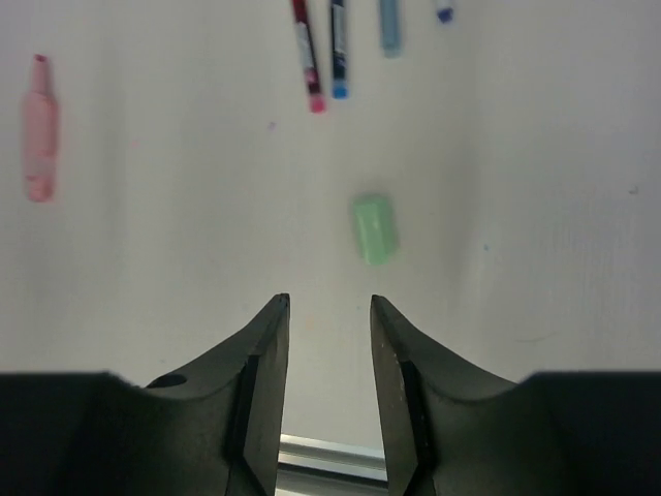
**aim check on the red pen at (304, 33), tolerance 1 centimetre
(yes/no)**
No

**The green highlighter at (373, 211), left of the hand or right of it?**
Right

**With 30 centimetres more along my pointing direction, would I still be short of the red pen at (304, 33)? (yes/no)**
No

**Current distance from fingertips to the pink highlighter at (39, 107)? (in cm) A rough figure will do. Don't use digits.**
Thirty-three centimetres

